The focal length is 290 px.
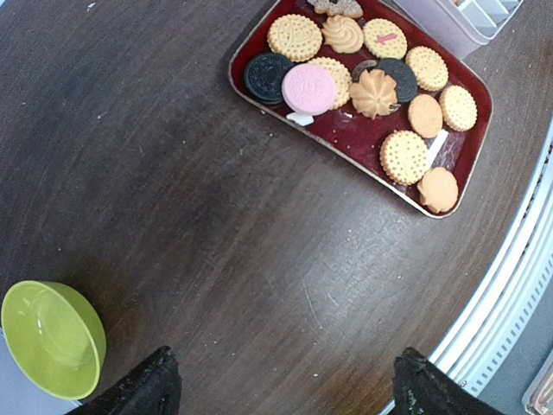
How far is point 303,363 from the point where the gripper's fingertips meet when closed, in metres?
0.179

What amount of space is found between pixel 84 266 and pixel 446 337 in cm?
37.6

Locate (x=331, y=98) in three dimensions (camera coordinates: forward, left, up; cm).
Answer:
(21.9, -3.8, 9.5)

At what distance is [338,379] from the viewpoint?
0.254m

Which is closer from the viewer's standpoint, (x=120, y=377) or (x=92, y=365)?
(x=92, y=365)

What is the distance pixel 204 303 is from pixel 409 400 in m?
0.195

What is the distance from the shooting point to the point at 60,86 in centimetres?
21.2

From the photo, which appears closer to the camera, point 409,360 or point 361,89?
point 409,360

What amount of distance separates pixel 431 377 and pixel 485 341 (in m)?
0.305

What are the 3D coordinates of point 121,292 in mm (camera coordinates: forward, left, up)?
(229, 147, -69)

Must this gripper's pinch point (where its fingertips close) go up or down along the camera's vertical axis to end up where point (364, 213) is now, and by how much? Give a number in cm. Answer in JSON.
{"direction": "up", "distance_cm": 5.5}

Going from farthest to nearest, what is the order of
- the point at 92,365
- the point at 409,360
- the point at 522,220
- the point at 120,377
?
1. the point at 522,220
2. the point at 120,377
3. the point at 92,365
4. the point at 409,360

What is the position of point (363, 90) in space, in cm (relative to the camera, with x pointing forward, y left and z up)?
(22.5, -6.7, 10.7)

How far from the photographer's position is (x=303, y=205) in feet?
0.797

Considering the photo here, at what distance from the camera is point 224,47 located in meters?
0.229

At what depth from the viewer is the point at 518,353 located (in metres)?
0.281

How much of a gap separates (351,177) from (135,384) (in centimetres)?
22.2

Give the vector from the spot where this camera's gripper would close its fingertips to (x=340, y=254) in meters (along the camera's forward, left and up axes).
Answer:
(0.155, -0.048, 0.020)

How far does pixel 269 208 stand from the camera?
0.240 meters

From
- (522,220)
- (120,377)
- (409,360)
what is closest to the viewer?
(409,360)

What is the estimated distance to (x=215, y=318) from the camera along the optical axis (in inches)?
9.42

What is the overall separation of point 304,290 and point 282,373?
87mm

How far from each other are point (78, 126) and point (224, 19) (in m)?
0.171

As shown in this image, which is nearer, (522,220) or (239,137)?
(239,137)

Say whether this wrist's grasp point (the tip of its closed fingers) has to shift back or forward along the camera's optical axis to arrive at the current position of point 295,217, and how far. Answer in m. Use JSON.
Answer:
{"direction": "forward", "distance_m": 0.150}

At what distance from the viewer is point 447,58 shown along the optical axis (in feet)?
0.781

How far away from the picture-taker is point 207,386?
0.241 m
